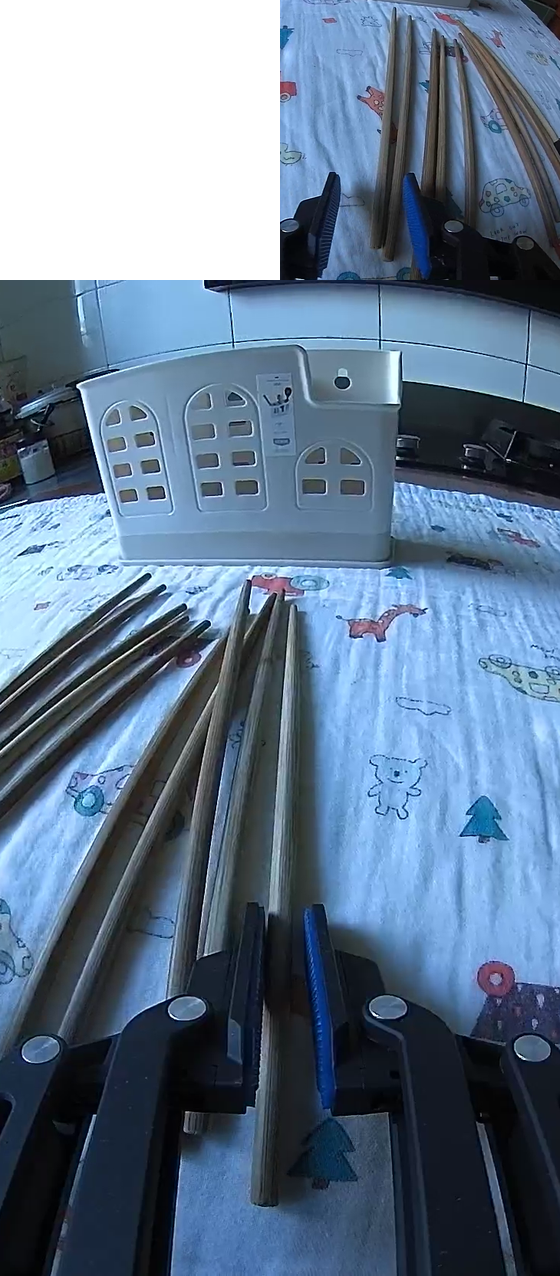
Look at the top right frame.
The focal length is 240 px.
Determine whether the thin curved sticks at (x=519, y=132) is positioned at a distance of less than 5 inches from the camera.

No

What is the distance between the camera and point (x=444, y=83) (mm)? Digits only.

203

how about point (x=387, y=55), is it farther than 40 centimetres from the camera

No

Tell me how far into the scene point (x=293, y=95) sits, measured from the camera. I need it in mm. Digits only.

152

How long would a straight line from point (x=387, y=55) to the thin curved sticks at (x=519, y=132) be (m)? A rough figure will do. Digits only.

0.14

